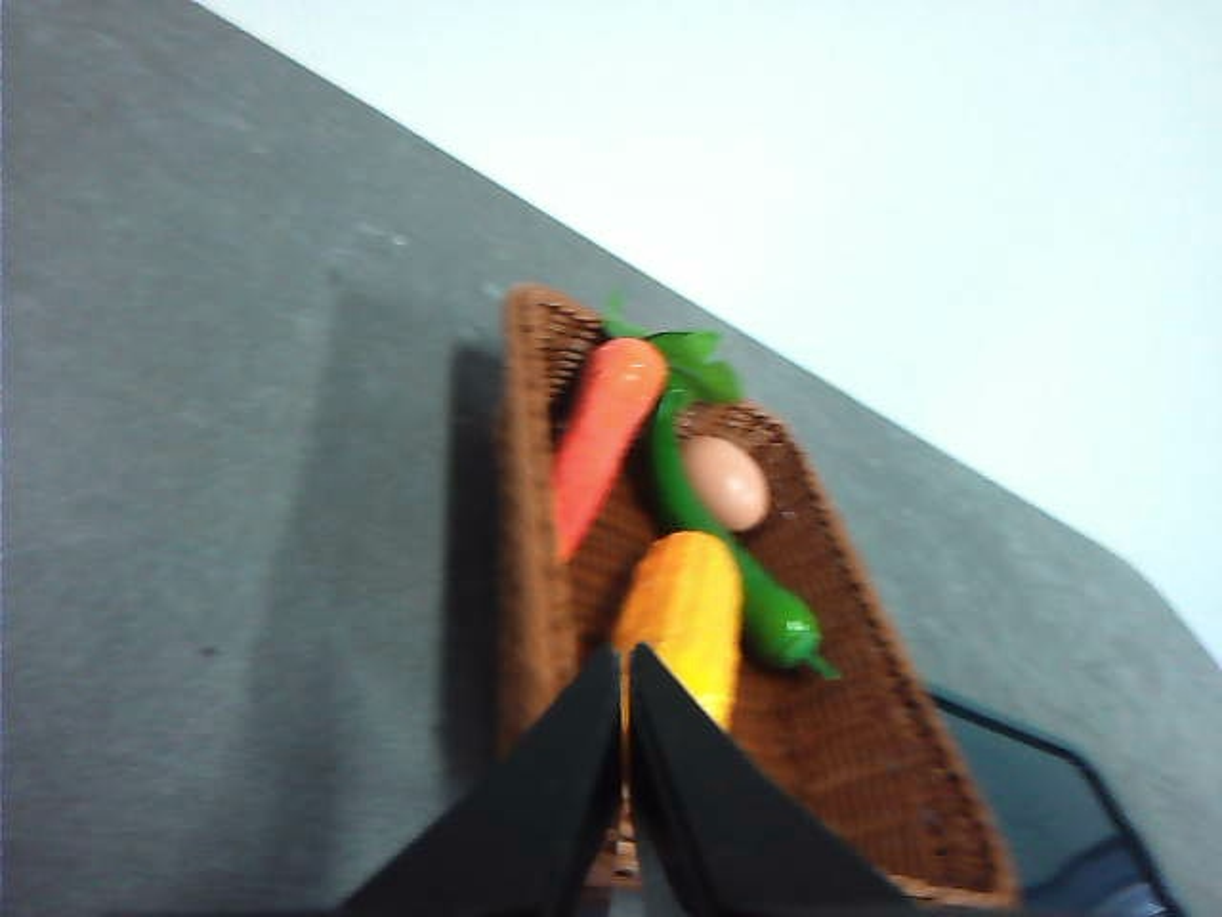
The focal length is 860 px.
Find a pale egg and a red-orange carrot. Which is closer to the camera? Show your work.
Pale egg: at (724, 482), depth ~ 44.9 cm
Red-orange carrot: at (602, 440), depth ~ 38.5 cm
Compare the depths: 38.5 < 44.9
Closer to the camera: red-orange carrot
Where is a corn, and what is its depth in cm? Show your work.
Location: (682, 614)
Opposite edges: (617, 624), (741, 632)
Span in the image = sqrt((741 - 617)**2 + (632 - 624)**2) = 124 px
Actual span ~ 4.9 cm
Depth = focal length * actual span / span in the image = 860 * 4.9 / 124 = 34.0 cm
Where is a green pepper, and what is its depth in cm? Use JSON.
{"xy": [762, 602], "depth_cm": 38.9}
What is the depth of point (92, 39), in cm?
48.9
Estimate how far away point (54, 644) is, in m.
0.23
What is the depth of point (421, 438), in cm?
39.7
